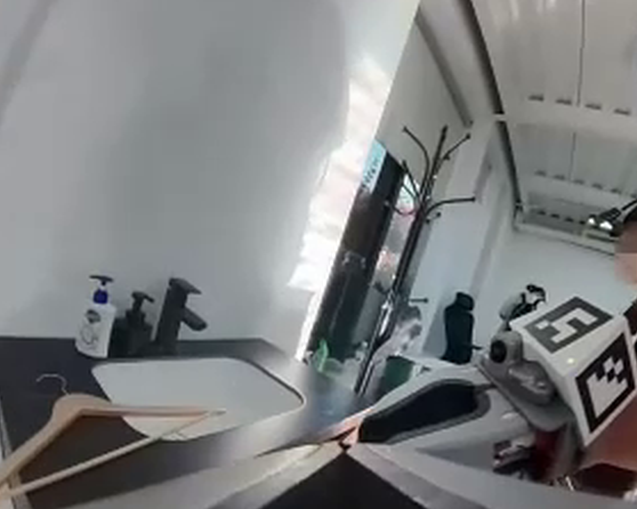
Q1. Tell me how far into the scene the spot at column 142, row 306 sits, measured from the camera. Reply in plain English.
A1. It's 0.80 meters away.

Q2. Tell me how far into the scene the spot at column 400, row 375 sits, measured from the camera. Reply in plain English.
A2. It's 1.97 meters away.

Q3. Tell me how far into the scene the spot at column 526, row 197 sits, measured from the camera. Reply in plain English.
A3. It's 4.18 meters away.

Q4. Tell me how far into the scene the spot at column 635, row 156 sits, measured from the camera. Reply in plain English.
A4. It's 2.51 meters away.

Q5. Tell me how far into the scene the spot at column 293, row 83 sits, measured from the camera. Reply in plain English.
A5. It's 1.00 meters away.

